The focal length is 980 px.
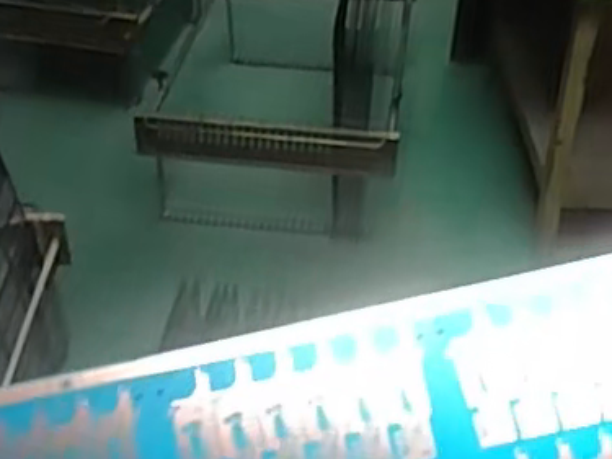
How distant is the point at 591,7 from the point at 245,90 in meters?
0.91

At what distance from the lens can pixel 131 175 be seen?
162.9 centimetres

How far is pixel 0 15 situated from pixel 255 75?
1.729 ft

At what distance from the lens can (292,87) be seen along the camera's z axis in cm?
209.5

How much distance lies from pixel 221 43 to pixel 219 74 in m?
0.07

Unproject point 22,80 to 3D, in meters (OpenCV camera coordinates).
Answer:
(-0.639, -0.334, 2.181)

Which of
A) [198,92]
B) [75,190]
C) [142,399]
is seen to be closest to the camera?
[142,399]

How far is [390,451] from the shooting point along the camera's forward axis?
30.1cm

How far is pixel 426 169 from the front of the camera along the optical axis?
193.4cm

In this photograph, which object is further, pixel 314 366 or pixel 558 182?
pixel 558 182

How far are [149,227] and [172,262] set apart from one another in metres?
0.07

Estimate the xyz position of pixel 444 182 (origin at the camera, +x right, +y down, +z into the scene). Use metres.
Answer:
(0.268, -0.092, 1.912)

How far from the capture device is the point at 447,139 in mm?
1908

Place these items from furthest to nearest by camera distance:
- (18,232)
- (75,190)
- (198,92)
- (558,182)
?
(198,92)
(75,190)
(558,182)
(18,232)

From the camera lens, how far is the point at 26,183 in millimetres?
1599

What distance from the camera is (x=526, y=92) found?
5.699 ft

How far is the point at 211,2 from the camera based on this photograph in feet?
6.48

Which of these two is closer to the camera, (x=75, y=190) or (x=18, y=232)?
(x=18, y=232)

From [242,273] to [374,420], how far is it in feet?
4.60

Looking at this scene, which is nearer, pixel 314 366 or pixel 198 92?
pixel 314 366

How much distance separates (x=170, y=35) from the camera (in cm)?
202.7

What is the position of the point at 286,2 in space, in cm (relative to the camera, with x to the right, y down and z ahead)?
(-4.0, -46.7, 201.0)

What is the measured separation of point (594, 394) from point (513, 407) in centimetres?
2.5
